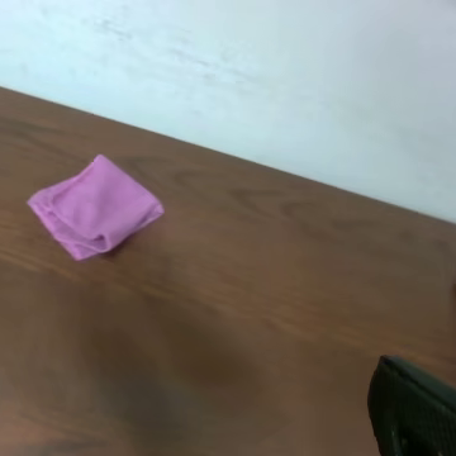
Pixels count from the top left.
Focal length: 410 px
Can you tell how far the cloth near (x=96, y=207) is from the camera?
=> The camera is 22.5 inches from the cloth near (x=96, y=207).
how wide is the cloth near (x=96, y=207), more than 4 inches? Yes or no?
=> yes
